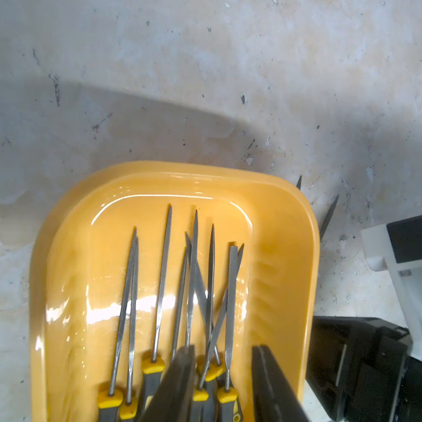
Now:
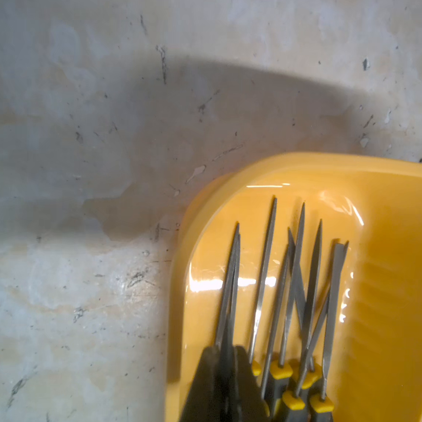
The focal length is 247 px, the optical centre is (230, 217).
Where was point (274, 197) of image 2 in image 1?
[169, 205]
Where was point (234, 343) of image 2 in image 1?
[137, 342]
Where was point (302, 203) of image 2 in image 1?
[195, 210]
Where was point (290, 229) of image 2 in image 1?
[187, 233]
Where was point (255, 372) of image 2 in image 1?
[160, 368]
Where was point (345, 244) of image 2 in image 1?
[240, 246]
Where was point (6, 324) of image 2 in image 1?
out of view
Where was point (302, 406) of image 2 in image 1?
[205, 397]
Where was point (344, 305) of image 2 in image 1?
[245, 302]
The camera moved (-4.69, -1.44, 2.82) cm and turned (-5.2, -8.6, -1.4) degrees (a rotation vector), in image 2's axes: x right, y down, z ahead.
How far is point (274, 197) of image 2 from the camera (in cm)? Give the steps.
In image 1: (169, 205)
Lens distortion: small
Without the rotation = (169, 205) rotated by (5.2, 8.6, 1.4) degrees = (207, 182)
Disparity in x = 207 - 274 = -67 px
Pixels from centre = 207 - 230 = -23 px
Depth = (focal length * move right - pixels from centre * move ahead) / disparity = (247 * (-4.69) - (-23) * 2.82) / (-67) = (-1158.43 - (-64.86)) / (-67) = -1093.57 / (-67) = 16.3 cm
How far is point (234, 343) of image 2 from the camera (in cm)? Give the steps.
In image 1: (137, 342)
Lens distortion: small, but non-square pixels can throw off triangulation
Depth by eye: about 17.9 cm
